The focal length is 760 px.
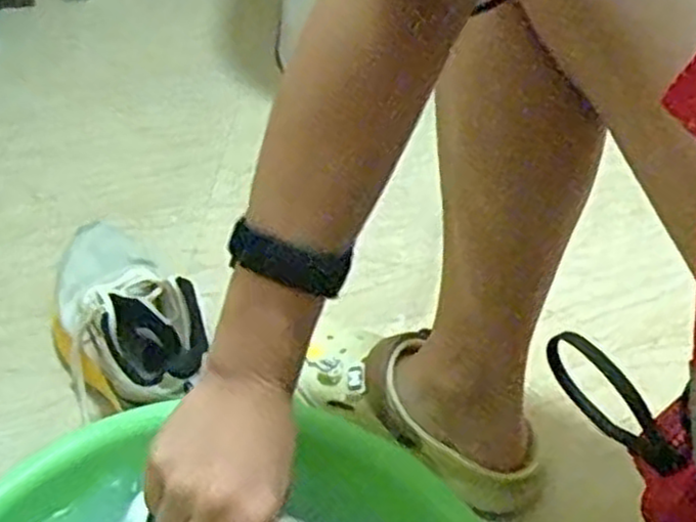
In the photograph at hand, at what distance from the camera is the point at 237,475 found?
1.234ft

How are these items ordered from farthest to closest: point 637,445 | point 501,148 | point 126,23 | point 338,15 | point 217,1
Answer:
point 217,1 → point 126,23 → point 501,148 → point 637,445 → point 338,15

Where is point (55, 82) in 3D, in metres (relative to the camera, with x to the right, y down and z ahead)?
(-0.508, -0.310, 1.273)

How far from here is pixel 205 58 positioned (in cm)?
153.9

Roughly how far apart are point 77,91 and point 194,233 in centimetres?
62.2

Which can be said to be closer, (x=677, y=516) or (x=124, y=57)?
(x=677, y=516)

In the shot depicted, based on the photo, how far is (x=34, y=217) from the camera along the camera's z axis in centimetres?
85.9

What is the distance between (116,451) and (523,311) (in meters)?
0.30

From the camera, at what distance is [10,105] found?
3.992 feet

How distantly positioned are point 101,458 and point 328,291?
0.703 feet

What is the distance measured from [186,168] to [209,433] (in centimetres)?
59.0

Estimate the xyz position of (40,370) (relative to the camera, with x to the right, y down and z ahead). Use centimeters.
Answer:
(-29.2, 10.4, 70.9)

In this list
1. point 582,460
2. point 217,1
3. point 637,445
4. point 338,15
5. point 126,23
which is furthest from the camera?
point 217,1

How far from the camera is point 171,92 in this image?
1472mm

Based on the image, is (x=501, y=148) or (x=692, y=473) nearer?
(x=692, y=473)

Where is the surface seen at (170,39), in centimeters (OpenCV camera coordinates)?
(-35.4, -44.1, 147.3)

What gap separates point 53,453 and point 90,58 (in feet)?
3.32

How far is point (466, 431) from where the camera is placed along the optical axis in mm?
596

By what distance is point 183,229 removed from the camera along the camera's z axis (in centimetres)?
84.0

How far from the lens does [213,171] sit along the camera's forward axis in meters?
0.91

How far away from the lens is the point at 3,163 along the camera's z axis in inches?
36.87

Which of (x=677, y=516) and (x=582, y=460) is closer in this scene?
(x=677, y=516)

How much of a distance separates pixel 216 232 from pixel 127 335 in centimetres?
23.1
